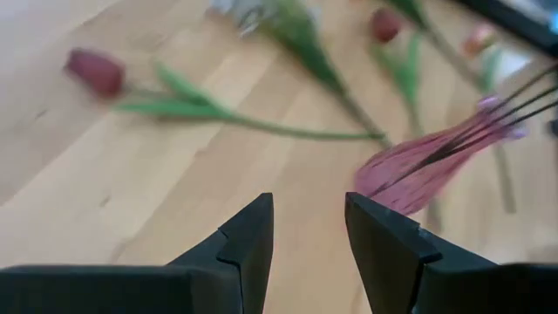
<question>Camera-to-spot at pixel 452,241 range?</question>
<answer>In this image, the depth of the spot at pixel 452,241 is roughly 30.6 centimeters.</answer>
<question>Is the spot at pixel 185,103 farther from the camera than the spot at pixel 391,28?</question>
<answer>Nope</answer>
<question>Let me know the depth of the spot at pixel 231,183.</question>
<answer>The distance between the lens and the spot at pixel 231,183 is 27.1 centimeters.</answer>
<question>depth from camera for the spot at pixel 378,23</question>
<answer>The distance from the camera to the spot at pixel 378,23 comes out to 41.5 centimeters.</answer>
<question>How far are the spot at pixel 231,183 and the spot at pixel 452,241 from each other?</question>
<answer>The estimated distance from the spot at pixel 452,241 to the spot at pixel 231,183 is 24.7 centimeters.</answer>
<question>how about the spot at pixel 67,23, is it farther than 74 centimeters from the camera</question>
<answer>Nope</answer>
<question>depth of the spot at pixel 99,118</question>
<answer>In this image, the depth of the spot at pixel 99,118 is roughly 26.5 centimeters.</answer>
